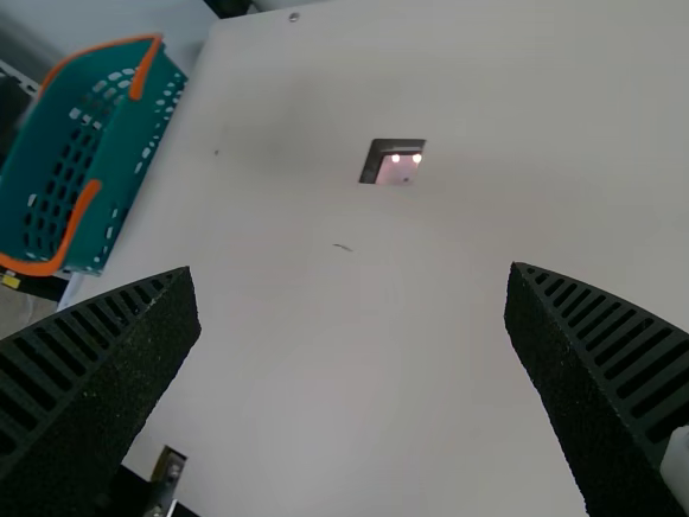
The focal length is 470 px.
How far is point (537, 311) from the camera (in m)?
0.10
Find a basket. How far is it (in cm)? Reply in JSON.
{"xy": [133, 166], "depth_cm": 64.5}
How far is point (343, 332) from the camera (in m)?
0.43
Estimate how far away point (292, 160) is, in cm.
52.9
